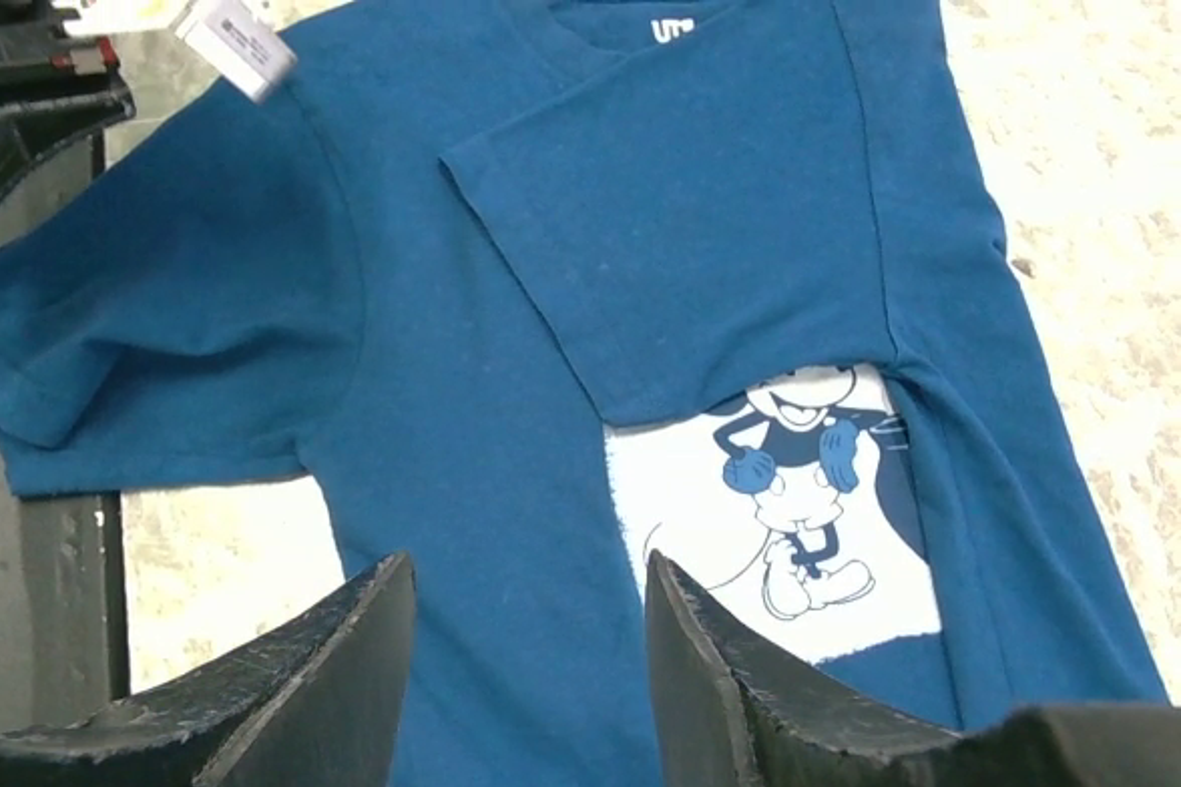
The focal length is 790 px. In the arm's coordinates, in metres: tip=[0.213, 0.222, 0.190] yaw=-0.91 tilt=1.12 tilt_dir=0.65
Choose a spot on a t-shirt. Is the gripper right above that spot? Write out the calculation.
T-shirt: pixel (589, 286)
Spot straight below the gripper: (531, 630)
Error right in the picture ≈ 0.024 m
Error up in the picture ≈ 0.152 m
Picture right, in the arm's axes = (cos(yaw), sin(yaw)) = (cos(-0.91), sin(-0.91)) = (0.614, -0.790)
Picture up, in the arm's axes = (-sin(yaw), cos(yaw)) = (0.790, 0.614)
Move = error right · picture right + error up · picture up = 0.024 · (0.614, -0.790) + 0.152 · (0.790, 0.614) = (0.135, 0.074) m
New position = tip + move = (0.213, 0.222) + (0.135, 0.074) = (0.348, 0.296) m
Distance to move = √(0.135² + 0.074²) = 0.154 m
Lined up (within 0.02 m)? 0.154 ≥ 0.02, so no
